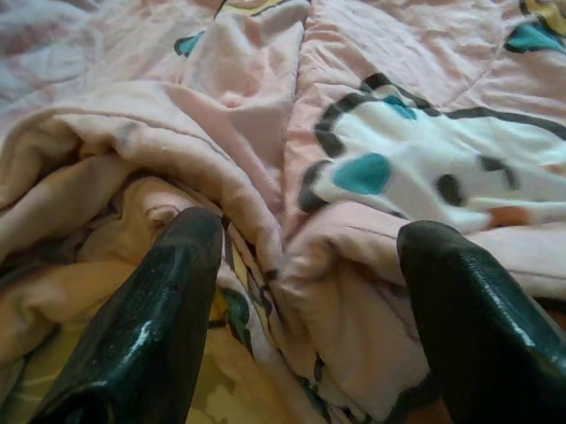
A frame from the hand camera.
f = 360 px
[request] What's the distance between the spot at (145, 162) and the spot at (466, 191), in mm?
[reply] 160
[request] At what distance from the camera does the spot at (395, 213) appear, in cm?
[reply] 16.0
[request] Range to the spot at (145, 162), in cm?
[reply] 16.1
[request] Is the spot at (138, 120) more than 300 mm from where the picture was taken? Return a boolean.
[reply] false
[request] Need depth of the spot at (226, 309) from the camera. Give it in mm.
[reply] 167
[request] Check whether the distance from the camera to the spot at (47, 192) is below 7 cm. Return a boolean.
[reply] false
